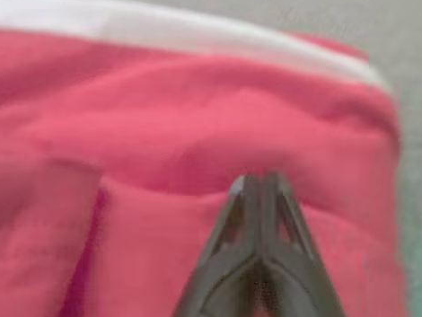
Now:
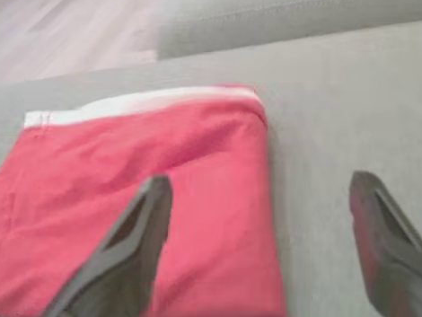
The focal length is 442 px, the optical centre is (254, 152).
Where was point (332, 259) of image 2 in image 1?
out of view
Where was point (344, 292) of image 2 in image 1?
out of view
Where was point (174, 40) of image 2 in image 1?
out of view
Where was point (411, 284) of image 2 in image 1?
on the gripper
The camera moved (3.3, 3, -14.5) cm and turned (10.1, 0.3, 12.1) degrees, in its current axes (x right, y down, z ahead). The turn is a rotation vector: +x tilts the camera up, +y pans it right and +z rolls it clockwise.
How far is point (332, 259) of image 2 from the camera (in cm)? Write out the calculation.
In image 1: out of view, so can't triangulate
Depth by eye ≈ 21.6 cm
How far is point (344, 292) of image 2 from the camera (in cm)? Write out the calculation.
In image 1: out of view, so can't triangulate
Depth by eye ≈ 20.3 cm
